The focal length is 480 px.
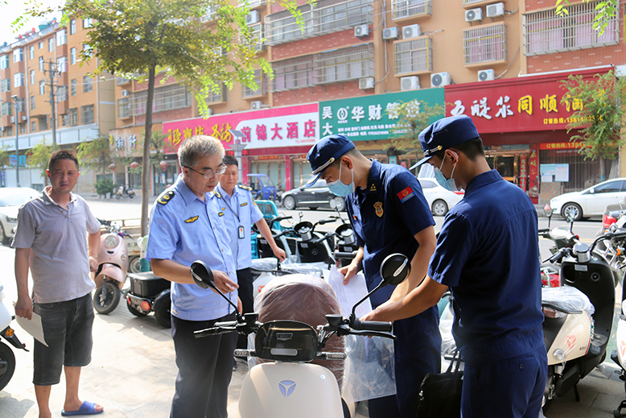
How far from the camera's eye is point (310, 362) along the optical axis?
6.89 feet

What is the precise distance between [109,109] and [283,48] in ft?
66.7

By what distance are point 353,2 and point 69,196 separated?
2371 centimetres

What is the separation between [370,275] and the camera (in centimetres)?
291

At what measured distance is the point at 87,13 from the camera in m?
6.11

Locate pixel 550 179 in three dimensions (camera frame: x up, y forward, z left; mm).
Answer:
(1209, 19484, -9657)

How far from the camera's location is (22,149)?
48.0 meters

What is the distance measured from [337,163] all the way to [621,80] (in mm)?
17707

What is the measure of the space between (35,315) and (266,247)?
3.95 metres

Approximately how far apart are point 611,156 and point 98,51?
17099mm

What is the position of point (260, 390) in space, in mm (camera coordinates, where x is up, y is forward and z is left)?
(-682, 1807, 198)

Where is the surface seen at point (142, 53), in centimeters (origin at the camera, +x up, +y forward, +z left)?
(201, 620, 221)

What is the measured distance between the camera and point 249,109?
29844mm

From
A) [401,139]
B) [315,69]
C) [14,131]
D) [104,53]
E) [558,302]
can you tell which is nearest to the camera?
[558,302]

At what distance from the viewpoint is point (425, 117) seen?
796 inches

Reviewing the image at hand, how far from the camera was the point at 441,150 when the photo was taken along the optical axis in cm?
207

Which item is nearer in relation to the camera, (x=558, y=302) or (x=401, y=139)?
(x=558, y=302)

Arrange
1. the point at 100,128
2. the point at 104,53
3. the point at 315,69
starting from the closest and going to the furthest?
1. the point at 104,53
2. the point at 315,69
3. the point at 100,128

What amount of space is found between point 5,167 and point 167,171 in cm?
2589

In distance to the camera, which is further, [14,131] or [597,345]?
[14,131]

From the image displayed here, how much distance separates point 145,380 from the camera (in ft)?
13.1

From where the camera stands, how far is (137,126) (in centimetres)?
3625

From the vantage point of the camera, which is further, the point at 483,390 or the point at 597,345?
the point at 597,345
